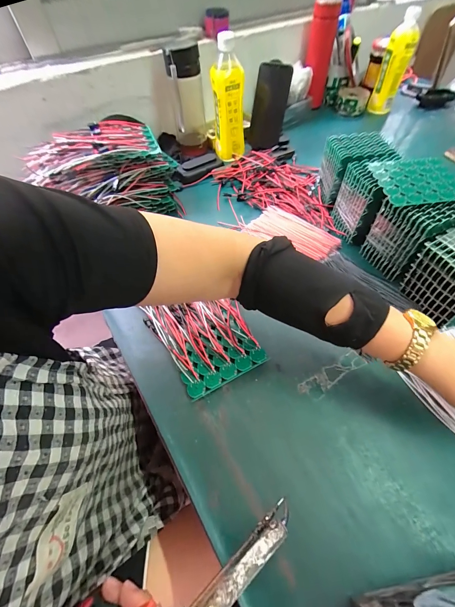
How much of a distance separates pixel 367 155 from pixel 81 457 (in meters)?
0.546

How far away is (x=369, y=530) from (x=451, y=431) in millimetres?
138

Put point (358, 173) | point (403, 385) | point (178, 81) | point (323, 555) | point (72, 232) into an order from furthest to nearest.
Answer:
point (178, 81)
point (358, 173)
point (403, 385)
point (323, 555)
point (72, 232)

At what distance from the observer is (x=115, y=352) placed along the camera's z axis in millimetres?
457

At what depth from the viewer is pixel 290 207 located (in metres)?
0.519

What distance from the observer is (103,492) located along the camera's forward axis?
294mm

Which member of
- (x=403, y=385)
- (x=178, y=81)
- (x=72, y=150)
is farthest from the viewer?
(x=178, y=81)

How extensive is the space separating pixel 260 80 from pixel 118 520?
0.766 m

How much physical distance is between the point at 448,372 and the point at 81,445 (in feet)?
1.021

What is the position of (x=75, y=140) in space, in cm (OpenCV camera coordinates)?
(-25.8, -27.8, 45.9)

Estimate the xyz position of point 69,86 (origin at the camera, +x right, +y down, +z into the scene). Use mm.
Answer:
(-319, -440, 543)

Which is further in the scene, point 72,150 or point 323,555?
point 72,150

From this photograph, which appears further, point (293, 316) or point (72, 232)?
point (293, 316)

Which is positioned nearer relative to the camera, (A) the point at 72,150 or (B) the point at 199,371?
(B) the point at 199,371

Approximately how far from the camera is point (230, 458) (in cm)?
29.0

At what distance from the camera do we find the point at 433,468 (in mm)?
279

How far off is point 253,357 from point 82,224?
0.245m

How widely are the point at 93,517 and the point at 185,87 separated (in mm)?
756

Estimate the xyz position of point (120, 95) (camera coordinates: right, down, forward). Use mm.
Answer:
(-247, -480, 617)

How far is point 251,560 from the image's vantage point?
0.205 m

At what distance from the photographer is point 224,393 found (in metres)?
0.333

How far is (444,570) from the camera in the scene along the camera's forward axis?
0.777 feet

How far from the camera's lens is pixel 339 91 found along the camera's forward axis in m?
0.765
